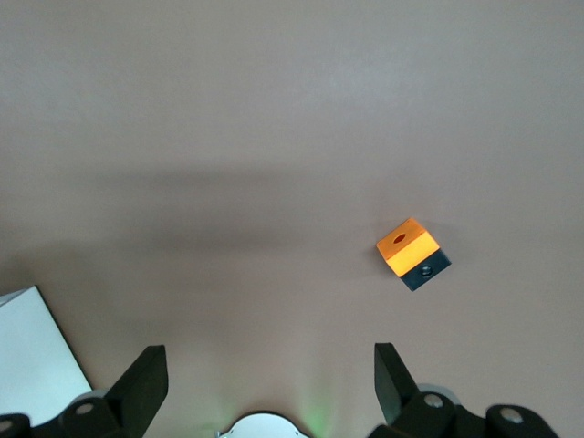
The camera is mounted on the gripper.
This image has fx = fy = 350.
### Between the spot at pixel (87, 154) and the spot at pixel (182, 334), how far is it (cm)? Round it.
34 centimetres

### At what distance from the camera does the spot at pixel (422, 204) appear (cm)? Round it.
56 centimetres

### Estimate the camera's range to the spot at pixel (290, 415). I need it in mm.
679 millimetres

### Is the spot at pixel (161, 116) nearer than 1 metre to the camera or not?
Yes

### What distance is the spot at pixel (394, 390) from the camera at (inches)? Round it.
5 inches

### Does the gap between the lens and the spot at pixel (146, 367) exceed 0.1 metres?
Yes

